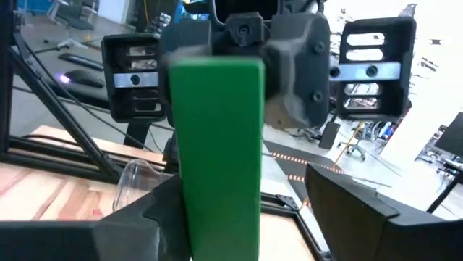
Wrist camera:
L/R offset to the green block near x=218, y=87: 15mm left.
